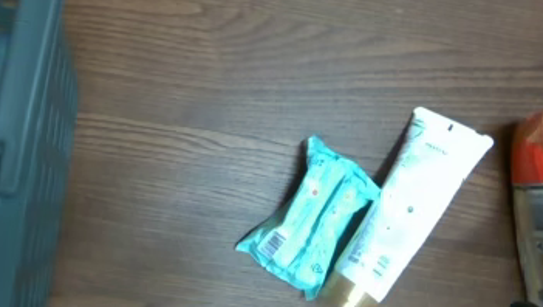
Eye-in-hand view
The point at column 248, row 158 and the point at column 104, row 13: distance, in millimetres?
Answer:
196 millimetres
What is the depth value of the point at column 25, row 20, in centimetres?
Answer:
18.8 centimetres
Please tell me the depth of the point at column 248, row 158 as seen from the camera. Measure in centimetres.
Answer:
47.7 centimetres
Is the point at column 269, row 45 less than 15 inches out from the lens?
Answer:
no
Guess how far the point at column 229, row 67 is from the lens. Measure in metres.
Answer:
0.485 metres
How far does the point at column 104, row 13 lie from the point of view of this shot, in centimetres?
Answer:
46.9 centimetres
